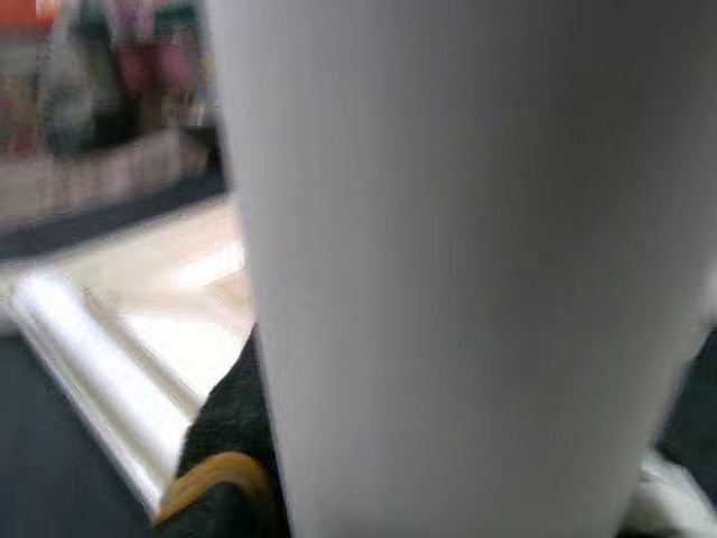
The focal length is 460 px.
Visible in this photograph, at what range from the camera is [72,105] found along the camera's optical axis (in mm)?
953

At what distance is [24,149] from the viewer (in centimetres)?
93.1

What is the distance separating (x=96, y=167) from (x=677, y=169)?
45.42 inches

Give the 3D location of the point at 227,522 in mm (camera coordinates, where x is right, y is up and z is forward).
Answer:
(-19, -35, 61)

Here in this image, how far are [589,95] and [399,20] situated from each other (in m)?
0.019

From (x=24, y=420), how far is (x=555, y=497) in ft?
1.293

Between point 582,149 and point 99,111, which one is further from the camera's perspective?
point 99,111

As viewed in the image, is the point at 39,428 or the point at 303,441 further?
the point at 39,428

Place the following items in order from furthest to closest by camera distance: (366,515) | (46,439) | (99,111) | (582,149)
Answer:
(99,111), (46,439), (366,515), (582,149)

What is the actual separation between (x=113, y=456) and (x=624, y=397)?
33.2cm

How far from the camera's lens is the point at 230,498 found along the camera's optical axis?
0.064m

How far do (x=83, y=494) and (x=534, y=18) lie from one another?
342 millimetres

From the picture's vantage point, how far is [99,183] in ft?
3.296

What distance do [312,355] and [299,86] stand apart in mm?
32

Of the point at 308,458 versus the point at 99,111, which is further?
the point at 99,111

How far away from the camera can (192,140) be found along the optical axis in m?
0.896

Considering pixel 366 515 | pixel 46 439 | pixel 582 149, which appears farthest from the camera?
pixel 46 439

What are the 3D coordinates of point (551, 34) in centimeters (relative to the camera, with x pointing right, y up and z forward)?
(1.6, 2.0, 4.0)

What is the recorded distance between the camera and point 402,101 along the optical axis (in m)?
0.043

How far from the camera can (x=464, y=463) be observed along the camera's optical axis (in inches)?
2.24

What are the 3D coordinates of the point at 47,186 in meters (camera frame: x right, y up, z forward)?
(-0.669, 0.160, 0.946)

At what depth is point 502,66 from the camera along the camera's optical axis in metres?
0.041

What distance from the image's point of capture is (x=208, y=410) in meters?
0.074
